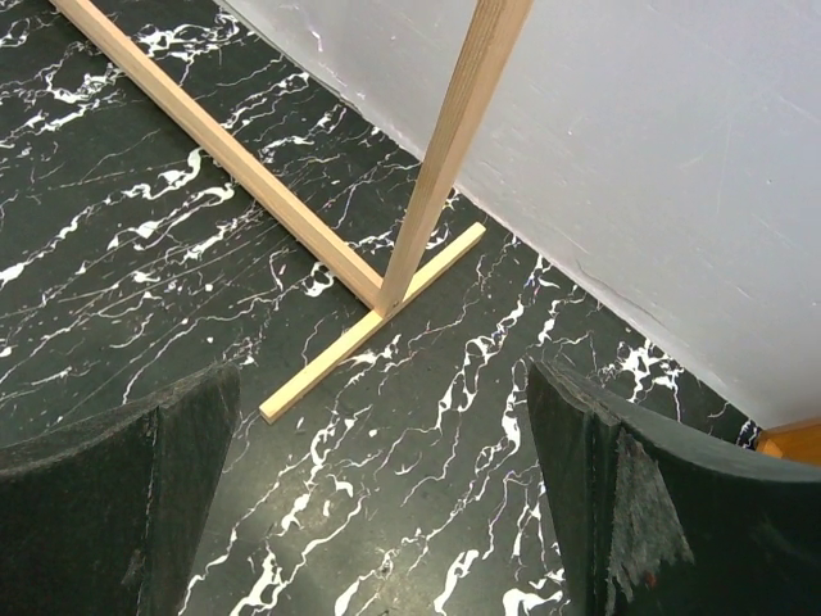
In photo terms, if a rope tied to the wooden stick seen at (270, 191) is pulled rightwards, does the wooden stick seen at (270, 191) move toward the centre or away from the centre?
Toward the centre
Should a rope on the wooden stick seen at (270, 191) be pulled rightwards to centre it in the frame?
Yes
